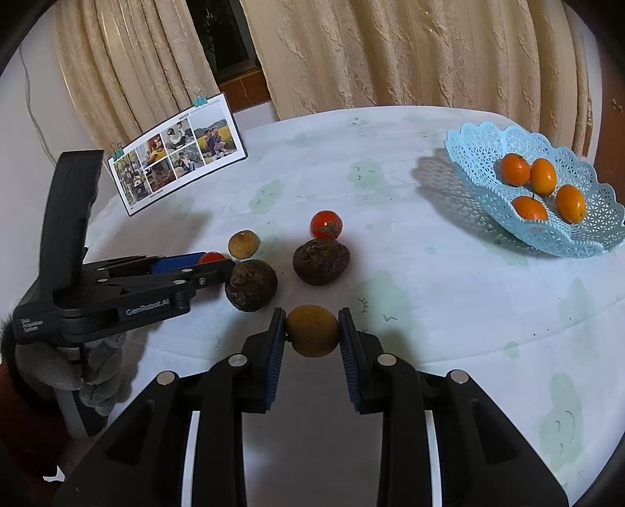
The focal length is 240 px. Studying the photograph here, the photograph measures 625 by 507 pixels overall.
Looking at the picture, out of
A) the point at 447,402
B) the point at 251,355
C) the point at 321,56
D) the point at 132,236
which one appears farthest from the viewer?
the point at 321,56

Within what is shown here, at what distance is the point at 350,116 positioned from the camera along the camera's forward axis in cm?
41.3

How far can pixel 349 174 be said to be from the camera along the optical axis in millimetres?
274

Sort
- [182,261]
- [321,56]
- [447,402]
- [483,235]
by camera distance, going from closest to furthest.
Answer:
[447,402], [483,235], [182,261], [321,56]

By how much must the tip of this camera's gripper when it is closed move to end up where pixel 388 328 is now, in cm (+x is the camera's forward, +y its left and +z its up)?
(0.8, -4.7, -0.8)

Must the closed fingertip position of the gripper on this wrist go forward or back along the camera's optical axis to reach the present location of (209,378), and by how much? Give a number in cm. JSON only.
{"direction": "back", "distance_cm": 6.2}

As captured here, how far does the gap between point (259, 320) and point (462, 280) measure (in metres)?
0.147

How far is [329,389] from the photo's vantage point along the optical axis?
121 millimetres

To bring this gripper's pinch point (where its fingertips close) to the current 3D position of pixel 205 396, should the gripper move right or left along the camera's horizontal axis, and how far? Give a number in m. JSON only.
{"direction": "left", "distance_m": 0.033}

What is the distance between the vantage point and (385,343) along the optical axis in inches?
5.17

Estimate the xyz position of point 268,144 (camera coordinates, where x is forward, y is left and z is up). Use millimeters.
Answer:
(433, 82, 220)

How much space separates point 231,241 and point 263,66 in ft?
1.822

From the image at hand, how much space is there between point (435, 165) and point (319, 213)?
0.171 metres

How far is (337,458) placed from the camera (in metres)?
0.091

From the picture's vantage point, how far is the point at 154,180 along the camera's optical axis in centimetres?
39.2

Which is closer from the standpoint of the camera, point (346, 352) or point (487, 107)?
point (346, 352)

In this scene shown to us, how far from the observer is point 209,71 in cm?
53.0

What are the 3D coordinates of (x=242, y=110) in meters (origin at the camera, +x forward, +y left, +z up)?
(0.688, 0.230, 0.495)

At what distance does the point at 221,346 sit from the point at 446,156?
0.329m

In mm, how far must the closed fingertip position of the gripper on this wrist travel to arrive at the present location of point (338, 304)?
35

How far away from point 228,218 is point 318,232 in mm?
133

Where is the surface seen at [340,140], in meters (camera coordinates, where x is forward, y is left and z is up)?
(0.358, -0.049, 0.188)

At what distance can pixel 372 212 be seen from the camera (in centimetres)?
21.5

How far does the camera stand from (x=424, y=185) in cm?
22.7

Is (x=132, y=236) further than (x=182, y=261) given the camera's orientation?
Yes

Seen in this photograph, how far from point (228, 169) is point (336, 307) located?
342 mm

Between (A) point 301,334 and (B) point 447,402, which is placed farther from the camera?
(A) point 301,334
